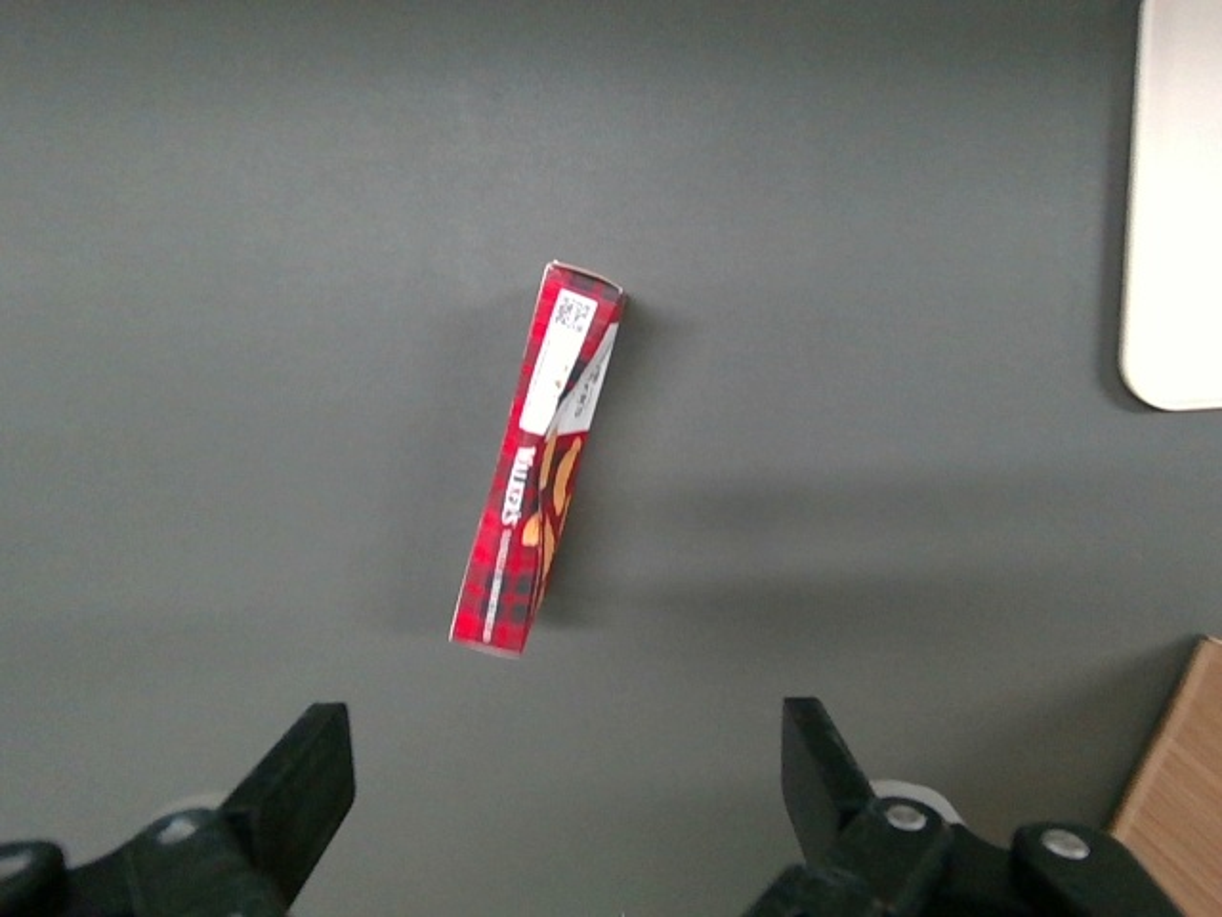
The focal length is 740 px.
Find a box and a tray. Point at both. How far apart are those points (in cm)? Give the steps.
Box: pixel (535, 459), depth ≈ 38.7 cm
Tray: pixel (1177, 213), depth ≈ 44.6 cm
Offset in the image plane ≈ 41.0 cm
Depth offset = 44.6 − 38.7 = 5.9 cm
Distance = √(offset in the image plane² + depth offset²) = √(41.0² + 5.9²) = 41.4 cm
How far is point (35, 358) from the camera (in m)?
0.49
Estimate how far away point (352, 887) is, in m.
0.56
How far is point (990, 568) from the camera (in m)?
0.49
